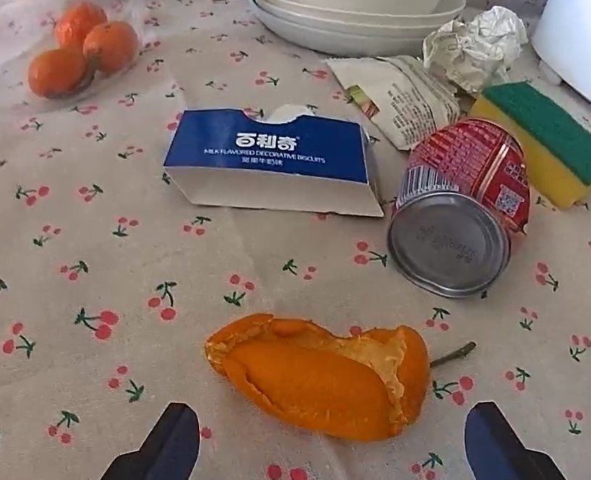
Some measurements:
dist the orange peel at <323, 378> to pixel <230, 235>: 8.0 centimeters
dist the torn blue biscuit box at <273, 162> to the empty snack wrapper at <406, 100>: 10.7 centimeters
dist the dented red can at <460, 208> to the green-and-yellow sponge at <550, 144>: 10.8 centimeters
dist pixel <146, 312> to the stacked white dishes at <356, 3>: 23.6 centimeters
dist pixel <482, 472> to pixel <58, 206>: 20.4 centimeters
